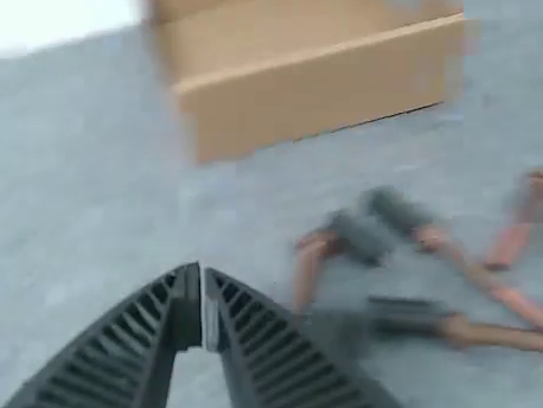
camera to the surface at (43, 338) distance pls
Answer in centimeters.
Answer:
Depth: 28.1 centimeters.
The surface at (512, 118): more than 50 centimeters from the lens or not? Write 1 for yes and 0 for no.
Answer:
0
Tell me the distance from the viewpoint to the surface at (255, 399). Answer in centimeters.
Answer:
Depth: 8.9 centimeters.
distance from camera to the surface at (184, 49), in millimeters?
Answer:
About 435 millimeters from the camera.
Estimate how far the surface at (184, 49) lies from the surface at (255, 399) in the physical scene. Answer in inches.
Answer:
Around 15.3 inches, point to point.
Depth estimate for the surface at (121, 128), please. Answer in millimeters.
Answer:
That's 382 millimeters.
